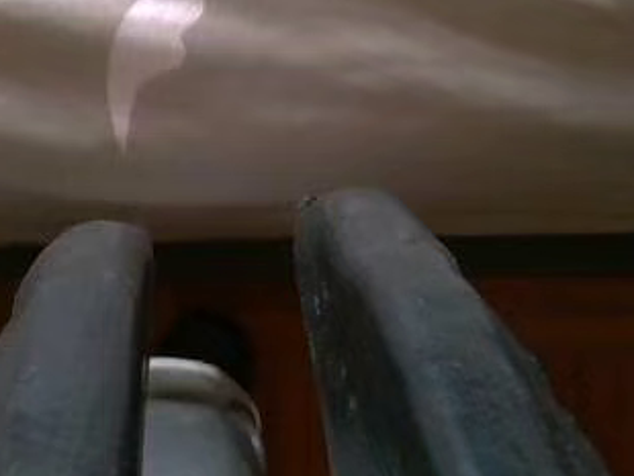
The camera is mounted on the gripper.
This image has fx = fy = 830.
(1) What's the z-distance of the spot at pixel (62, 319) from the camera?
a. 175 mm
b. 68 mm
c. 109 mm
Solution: b.
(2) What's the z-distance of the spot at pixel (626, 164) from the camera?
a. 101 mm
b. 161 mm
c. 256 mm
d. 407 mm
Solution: c.
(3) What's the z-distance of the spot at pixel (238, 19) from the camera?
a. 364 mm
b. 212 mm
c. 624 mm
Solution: b.
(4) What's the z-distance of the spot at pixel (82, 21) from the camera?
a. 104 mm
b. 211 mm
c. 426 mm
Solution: b.
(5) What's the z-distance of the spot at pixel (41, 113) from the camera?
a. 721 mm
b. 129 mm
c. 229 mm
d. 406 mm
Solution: c.
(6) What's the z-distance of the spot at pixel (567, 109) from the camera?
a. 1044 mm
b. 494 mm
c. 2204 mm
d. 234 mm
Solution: d.
